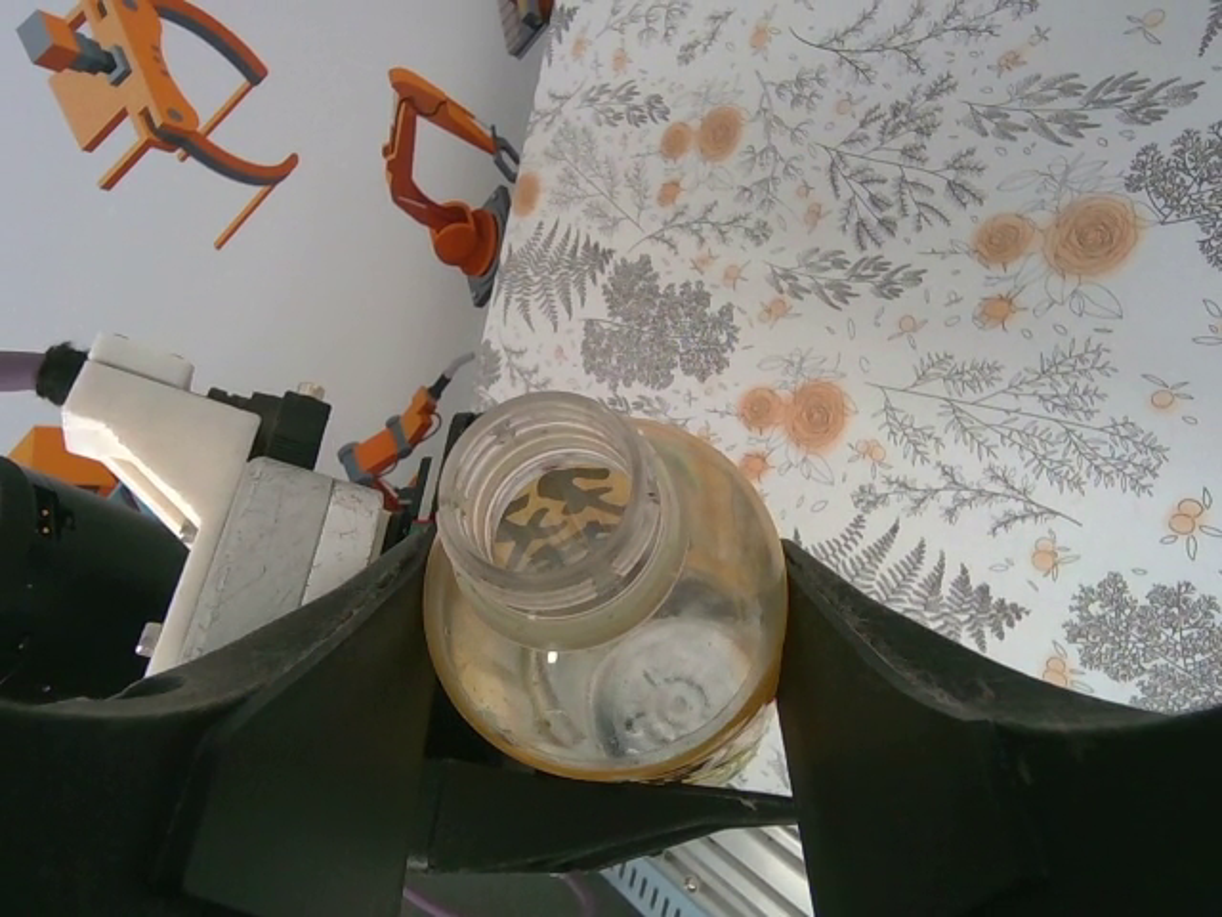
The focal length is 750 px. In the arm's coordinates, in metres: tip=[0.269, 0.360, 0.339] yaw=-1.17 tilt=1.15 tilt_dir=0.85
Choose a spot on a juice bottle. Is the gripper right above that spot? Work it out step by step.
Juice bottle: pixel (608, 574)
Where the gripper would land: (1062, 538)
Gap right in the picture ≈ 0.029 m, ignoring height (the point only appears left of the landing spot because of the viewpoint)
Gap up in the picture ≈ -0.003 m
Picture right, in the arm's axes = (cos(yaw), sin(yaw)) = (cos(-1.17), sin(-1.17)) = (0.390, -0.921)
Picture up, in the arm's axes = (-sin(yaw), cos(yaw)) = (0.921, 0.390)
Move = gap right · picture right + gap up · picture up = 0.029 · (0.390, -0.921) + (-0.003) · (0.921, 0.390) = (0.009, -0.028) m
New position = tip + move = (0.269, 0.360) + (0.009, -0.028) = (0.278, 0.332) m
Length of the move = √(0.009² + (-0.028)²) = 0.029 m
Lined up (within 0.02 m)? 0.029 ≥ 0.02, so no
